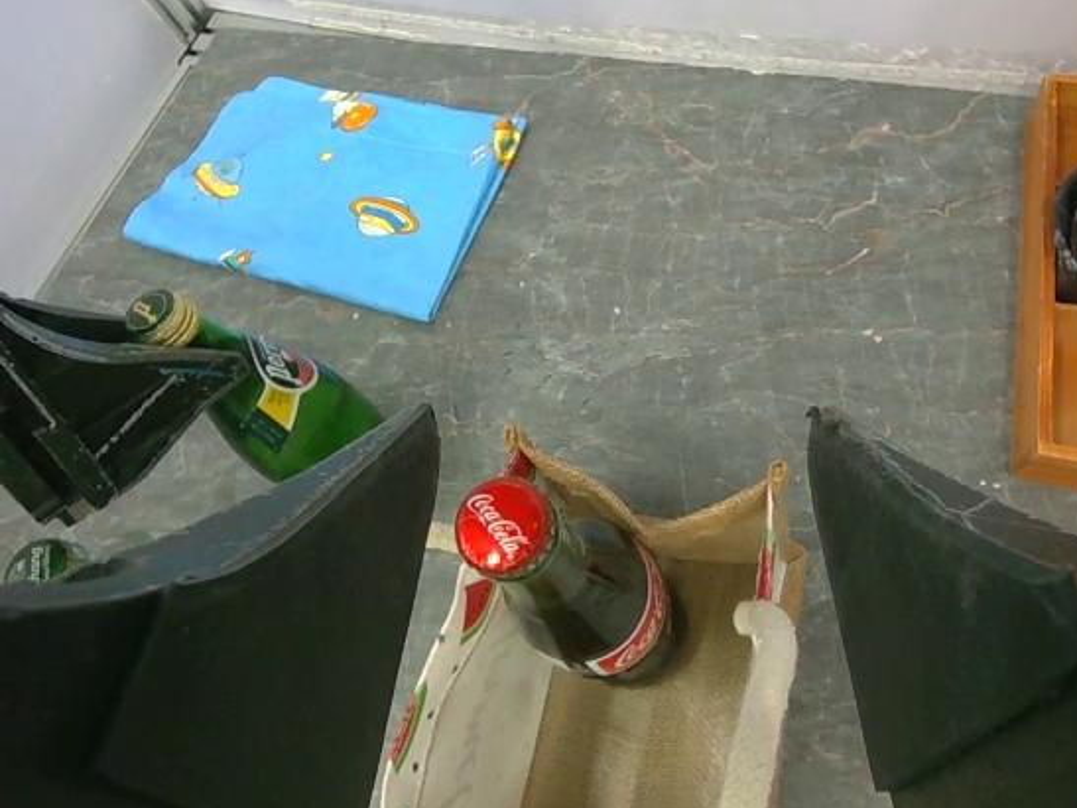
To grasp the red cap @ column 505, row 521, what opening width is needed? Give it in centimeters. roughly 2.6 cm
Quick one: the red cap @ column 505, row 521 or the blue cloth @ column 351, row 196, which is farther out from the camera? the blue cloth
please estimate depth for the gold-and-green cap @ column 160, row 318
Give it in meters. roughly 0.329 m
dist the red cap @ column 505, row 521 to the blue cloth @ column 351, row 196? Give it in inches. roughly 17.7 in
